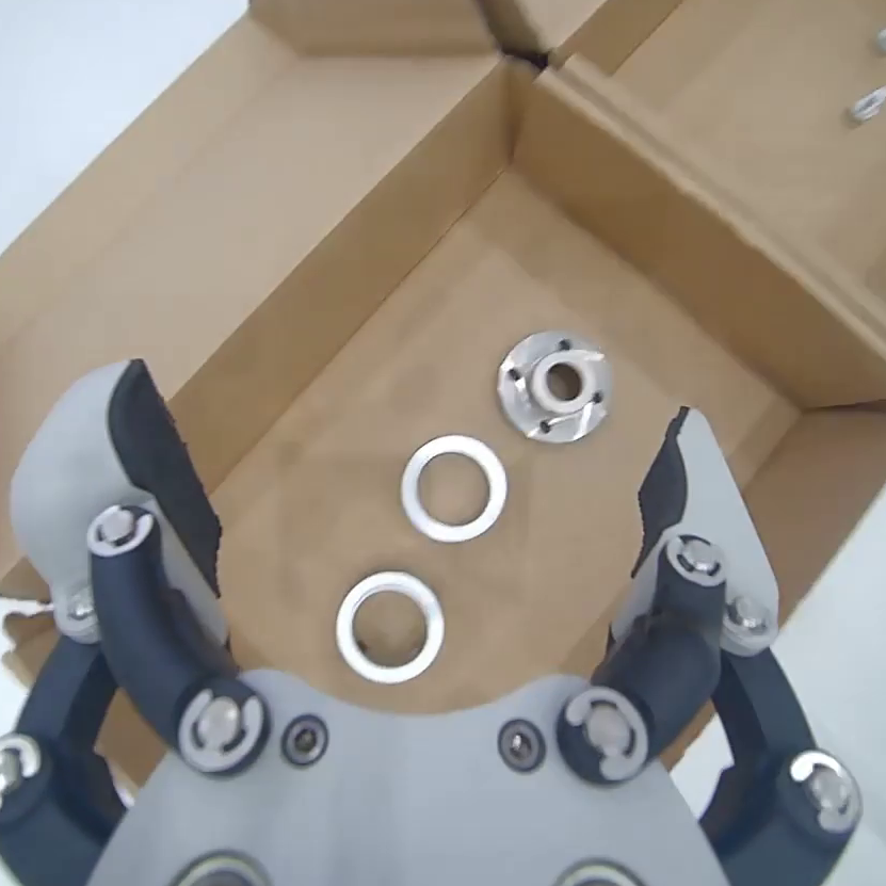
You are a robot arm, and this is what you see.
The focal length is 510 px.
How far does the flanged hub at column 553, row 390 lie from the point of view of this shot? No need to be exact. About 10 inches.
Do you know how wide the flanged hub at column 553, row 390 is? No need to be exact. About 2 inches.
